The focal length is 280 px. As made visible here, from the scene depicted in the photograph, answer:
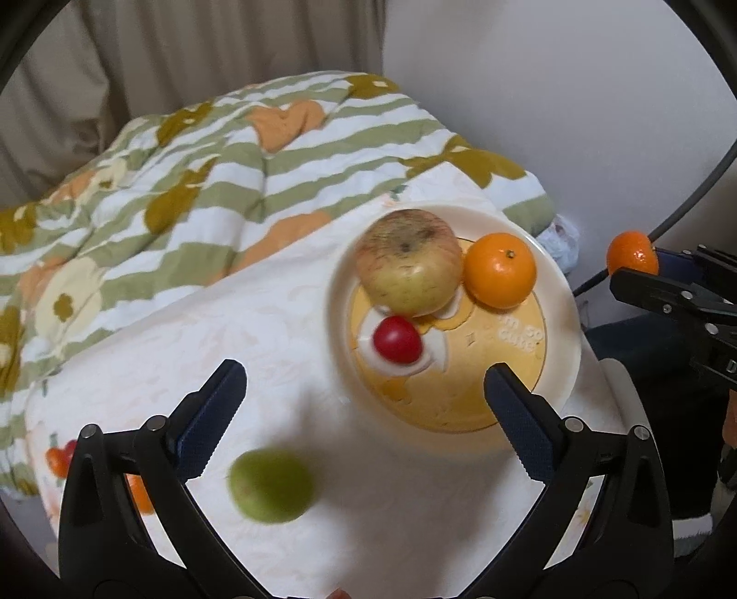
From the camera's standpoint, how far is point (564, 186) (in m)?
0.561

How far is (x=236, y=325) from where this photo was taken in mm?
206

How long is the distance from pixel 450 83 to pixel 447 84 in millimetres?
14

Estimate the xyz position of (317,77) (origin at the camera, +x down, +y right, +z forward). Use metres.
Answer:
(-0.751, -0.182, 0.836)

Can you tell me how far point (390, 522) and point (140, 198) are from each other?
74.6cm

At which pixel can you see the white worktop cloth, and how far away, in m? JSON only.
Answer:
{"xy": [231, 323], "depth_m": 0.206}

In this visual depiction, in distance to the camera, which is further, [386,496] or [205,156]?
[205,156]

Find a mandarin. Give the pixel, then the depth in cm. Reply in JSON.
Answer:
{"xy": [500, 270], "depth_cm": 17.9}

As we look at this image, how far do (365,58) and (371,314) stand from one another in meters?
1.251

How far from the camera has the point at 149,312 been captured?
0.375 meters

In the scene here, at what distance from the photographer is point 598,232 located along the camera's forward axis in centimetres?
51.3

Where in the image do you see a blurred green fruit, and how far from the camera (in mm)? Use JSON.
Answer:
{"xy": [271, 486], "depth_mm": 116}

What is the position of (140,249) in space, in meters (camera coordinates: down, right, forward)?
(-0.067, -0.479, 0.456)

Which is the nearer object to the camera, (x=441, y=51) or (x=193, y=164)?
(x=193, y=164)

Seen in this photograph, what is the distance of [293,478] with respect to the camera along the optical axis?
12.7cm

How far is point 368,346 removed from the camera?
19.5cm

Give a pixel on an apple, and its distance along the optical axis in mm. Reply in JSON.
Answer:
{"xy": [409, 261], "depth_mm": 161}

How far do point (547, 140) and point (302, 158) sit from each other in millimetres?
608

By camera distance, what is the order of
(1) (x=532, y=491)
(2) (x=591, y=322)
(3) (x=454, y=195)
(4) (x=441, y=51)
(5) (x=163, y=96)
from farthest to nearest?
(5) (x=163, y=96) → (4) (x=441, y=51) → (2) (x=591, y=322) → (3) (x=454, y=195) → (1) (x=532, y=491)

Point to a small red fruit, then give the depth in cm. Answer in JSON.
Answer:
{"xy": [397, 340], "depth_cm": 17.3}

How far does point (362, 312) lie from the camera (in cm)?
20.8

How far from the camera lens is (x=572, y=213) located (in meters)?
0.569

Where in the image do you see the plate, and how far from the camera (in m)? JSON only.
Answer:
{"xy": [560, 295], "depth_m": 0.193}
